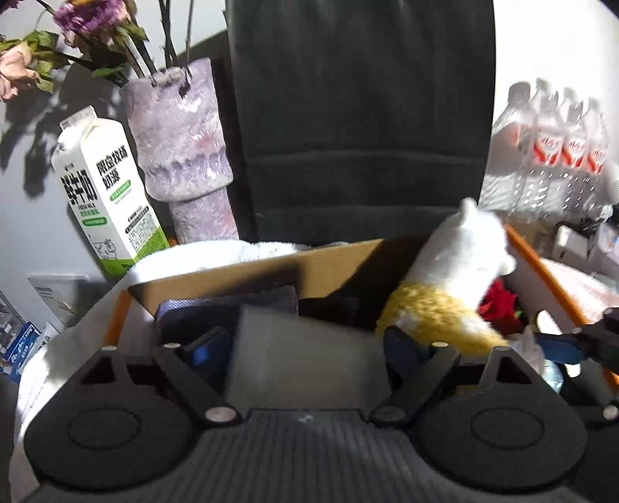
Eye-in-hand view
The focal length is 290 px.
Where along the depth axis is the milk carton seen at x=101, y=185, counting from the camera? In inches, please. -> About 9.4 inches.
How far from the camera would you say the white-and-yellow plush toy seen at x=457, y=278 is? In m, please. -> The white-and-yellow plush toy seen at x=457, y=278 sits about 0.151 metres away.
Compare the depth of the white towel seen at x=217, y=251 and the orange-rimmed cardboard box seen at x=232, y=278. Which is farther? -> The white towel is further away.
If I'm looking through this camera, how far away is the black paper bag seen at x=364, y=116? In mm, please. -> The depth is 243 millimetres.
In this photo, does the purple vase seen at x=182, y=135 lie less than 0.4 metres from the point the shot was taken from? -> Yes
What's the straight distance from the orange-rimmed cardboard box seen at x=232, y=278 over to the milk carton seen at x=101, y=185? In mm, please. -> They're about 191 millimetres apart.
